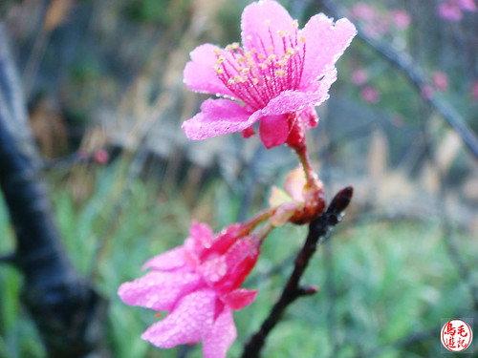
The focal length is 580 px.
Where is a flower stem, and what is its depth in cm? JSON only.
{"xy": [306, 165], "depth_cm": 8.5}
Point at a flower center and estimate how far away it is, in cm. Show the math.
Position in the image: (262, 67)
Edges: (223, 82), (304, 52)
Size in the image = √((304 − 223)² + (82 − 52)²) = 86 px
Real size ≈ 1.3 cm
Depth = focal length × real size ÷ size in the image = 580 × 1.3 ÷ 86 = 8.8 cm
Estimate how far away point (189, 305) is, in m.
0.08
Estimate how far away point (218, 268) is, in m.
0.09
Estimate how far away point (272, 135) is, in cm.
7.9
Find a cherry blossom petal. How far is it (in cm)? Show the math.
Position in the image: (159, 289)
Edges: (119, 296), (200, 281)
Size in the image = √((200 − 119)² + (296 − 281)²) = 82 px
Real size ≈ 1.2 cm
Depth = focal length × real size ÷ size in the image = 580 × 1.2 ÷ 82 = 8.5 cm
